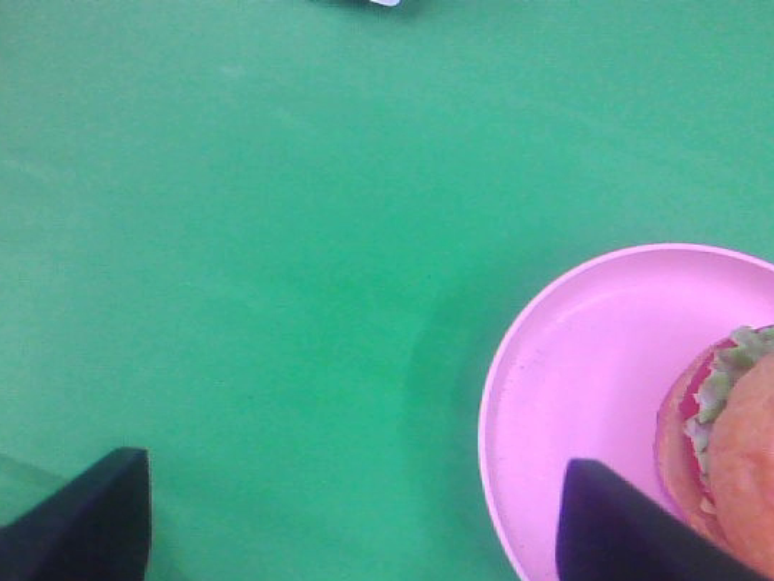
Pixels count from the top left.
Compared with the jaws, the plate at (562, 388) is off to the right.
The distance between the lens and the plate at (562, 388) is 0.353 m.
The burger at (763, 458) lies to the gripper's right.
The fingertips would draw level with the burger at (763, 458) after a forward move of 0.119 m.
